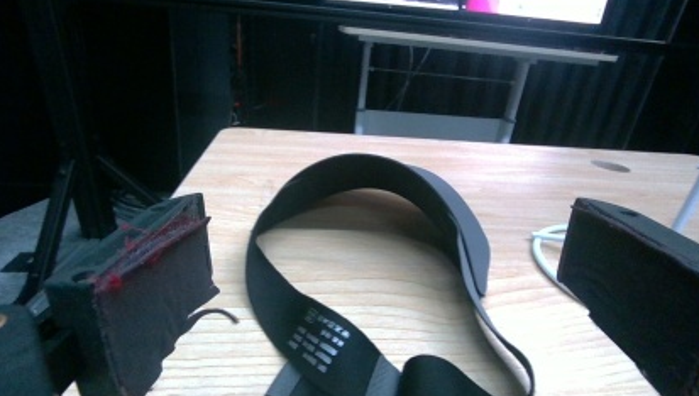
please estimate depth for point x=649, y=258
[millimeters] Approximately 70 millimeters.
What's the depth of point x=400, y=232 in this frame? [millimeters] About 295 millimeters from the camera.
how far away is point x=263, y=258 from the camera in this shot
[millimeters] Approximately 238 millimeters.
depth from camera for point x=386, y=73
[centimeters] I'd say 199.2 centimeters.
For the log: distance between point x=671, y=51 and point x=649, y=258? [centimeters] Estimated: 160.4 centimeters.
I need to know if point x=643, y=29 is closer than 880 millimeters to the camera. No.
